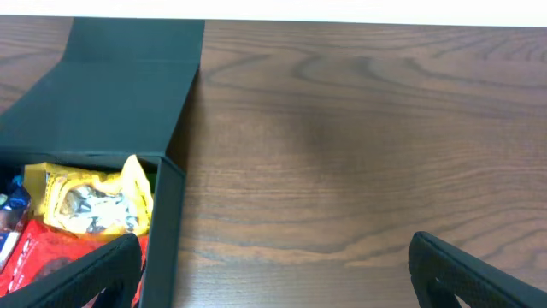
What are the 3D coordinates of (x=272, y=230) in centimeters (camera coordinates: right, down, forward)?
(0.2, 9.3, 33.3)

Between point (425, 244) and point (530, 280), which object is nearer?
point (425, 244)

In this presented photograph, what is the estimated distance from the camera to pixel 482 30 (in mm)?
427

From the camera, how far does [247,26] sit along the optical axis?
16.64 inches

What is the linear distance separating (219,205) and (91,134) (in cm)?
16.0

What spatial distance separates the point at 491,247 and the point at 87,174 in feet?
1.54

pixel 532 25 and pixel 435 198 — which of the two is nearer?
pixel 435 198

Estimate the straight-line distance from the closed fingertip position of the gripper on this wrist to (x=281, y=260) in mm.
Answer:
246

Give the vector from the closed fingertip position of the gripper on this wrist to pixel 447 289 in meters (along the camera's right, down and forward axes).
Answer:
(0.047, 0.001, -0.022)

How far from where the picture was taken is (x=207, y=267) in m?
0.32

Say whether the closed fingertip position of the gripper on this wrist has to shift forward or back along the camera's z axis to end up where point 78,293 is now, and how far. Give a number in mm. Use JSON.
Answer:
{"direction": "back", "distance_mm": 26}

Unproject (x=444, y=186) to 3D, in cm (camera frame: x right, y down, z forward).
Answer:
(22.2, 4.3, 35.3)

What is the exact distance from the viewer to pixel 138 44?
0.41 metres

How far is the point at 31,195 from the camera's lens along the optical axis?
29.3 cm

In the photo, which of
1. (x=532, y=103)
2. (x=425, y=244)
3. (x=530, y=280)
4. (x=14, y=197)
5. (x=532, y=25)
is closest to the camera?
(x=425, y=244)

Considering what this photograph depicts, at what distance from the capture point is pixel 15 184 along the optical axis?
0.959 feet

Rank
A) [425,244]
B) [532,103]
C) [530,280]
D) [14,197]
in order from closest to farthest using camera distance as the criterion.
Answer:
[425,244] < [14,197] < [530,280] < [532,103]

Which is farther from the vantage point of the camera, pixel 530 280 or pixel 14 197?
pixel 530 280

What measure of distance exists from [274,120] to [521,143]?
336 mm

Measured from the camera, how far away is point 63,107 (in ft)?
1.05

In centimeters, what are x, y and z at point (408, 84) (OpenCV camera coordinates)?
(19.7, -9.8, 39.6)

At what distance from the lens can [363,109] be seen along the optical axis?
0.38 meters

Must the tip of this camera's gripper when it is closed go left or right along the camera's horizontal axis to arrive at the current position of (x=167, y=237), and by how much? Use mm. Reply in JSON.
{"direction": "left", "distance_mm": 110}

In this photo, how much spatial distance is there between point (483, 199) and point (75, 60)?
58.5 centimetres

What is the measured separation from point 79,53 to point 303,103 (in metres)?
0.34

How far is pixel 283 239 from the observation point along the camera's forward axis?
0.33 meters

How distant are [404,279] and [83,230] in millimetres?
354
